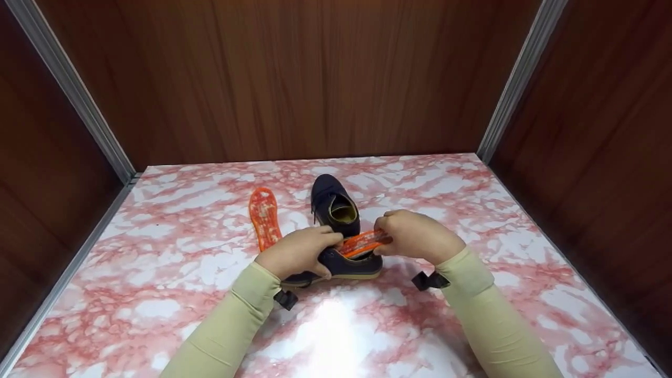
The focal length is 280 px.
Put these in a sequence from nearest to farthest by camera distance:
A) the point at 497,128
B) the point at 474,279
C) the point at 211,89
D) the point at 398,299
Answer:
the point at 474,279 → the point at 398,299 → the point at 211,89 → the point at 497,128

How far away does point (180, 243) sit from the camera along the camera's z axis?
0.666 metres

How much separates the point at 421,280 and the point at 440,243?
3.35 inches

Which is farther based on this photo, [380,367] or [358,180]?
[358,180]

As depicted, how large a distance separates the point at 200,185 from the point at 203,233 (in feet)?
0.632

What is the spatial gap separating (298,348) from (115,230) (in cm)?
54.7

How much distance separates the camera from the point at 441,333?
519 millimetres

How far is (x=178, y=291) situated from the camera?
1.883 feet

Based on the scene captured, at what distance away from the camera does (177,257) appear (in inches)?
25.05

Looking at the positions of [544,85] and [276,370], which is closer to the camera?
[276,370]

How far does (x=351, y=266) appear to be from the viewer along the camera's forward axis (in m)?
0.553

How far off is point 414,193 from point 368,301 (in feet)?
1.210

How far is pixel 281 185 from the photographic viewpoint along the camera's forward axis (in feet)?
2.721

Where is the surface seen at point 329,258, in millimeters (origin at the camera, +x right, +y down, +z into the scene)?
(-3, 133, 551)

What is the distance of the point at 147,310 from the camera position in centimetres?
54.4

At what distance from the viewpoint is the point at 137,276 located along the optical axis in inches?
23.58

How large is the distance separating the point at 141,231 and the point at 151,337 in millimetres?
287

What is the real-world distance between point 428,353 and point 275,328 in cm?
28.2

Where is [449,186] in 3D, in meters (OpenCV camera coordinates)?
(0.357, -0.015, 0.829)

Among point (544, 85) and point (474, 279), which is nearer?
point (474, 279)

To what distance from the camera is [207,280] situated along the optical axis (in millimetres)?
596

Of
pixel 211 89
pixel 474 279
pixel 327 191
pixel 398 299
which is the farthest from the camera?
pixel 211 89

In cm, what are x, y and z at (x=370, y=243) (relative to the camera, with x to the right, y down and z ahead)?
(8.1, 10.6, 55.8)
